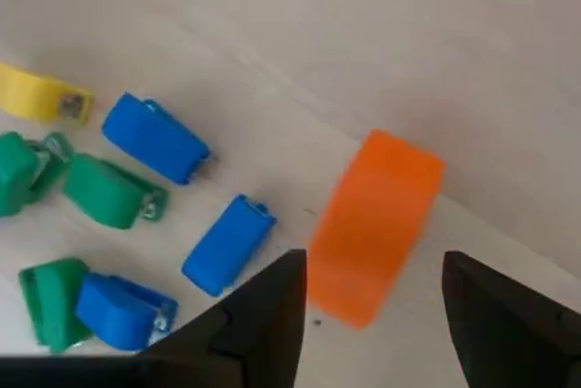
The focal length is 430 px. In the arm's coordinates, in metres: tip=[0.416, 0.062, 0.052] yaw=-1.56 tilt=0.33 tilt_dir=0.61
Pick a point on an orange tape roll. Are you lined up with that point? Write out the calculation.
Orange tape roll: pixel (373, 225)
Where the gripper would land: (381, 268)
Error right in the image ≈ -0.002 m
Error up in the image ≈ 0.011 m
Image right, in the arm's axes = (cos(yaw), sin(yaw)) = (cos(-1.56), sin(-1.56)) = (0.011, -1.000)
Image up, in the arm's axes = (-sin(yaw), cos(yaw)) = (1.000, 0.011)
Move = error right × image right + error up × image up = -0.002 × (0.011, -1.000) + 0.011 × (1.000, 0.011) = (0.011, 0.002) m
Target = tip + move = (0.416, 0.062) + (0.011, 0.002) = (0.427, 0.064) m
Distance to move = √(0.011² + 0.002²) = 0.011 m
Lined up (within 0.02 m)? 0.011 < 0.02, so yes
